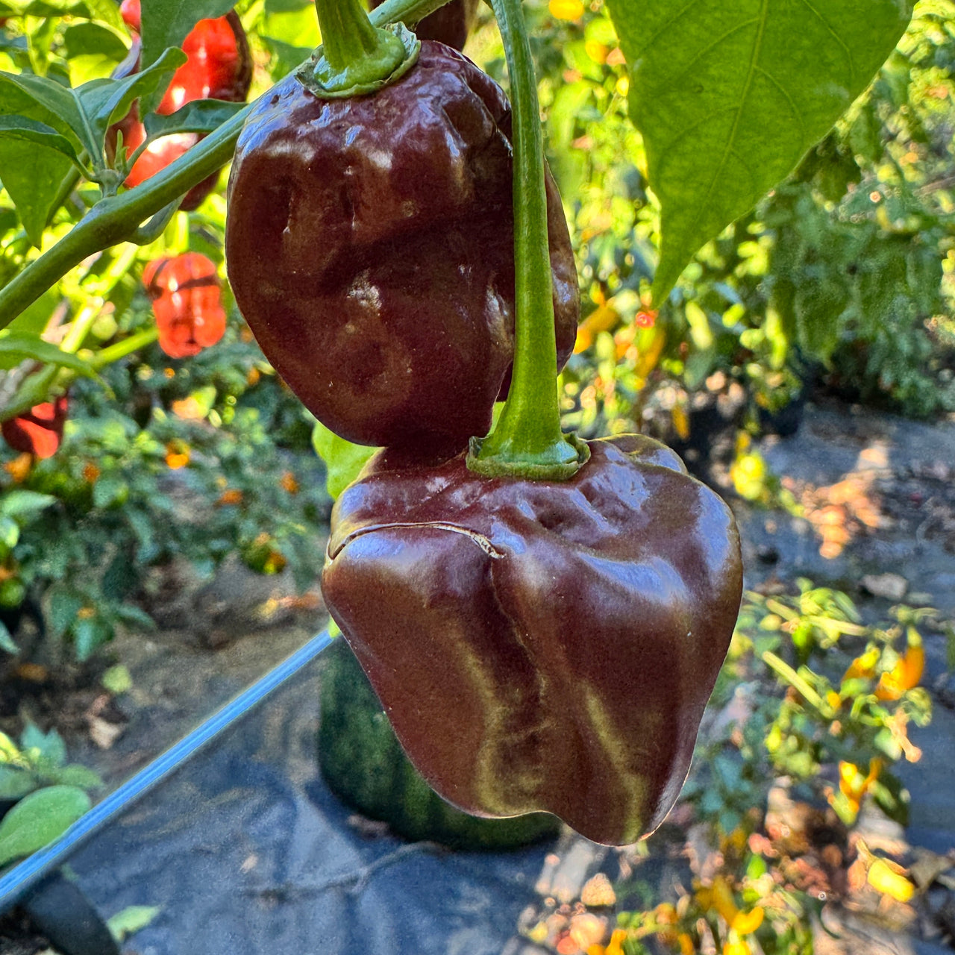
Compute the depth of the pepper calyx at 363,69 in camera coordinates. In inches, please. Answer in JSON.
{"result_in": 6.3}
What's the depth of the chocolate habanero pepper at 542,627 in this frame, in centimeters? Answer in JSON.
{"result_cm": 16.4}
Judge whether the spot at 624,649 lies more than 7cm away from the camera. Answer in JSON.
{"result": true}
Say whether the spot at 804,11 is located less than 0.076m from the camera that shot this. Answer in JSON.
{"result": false}
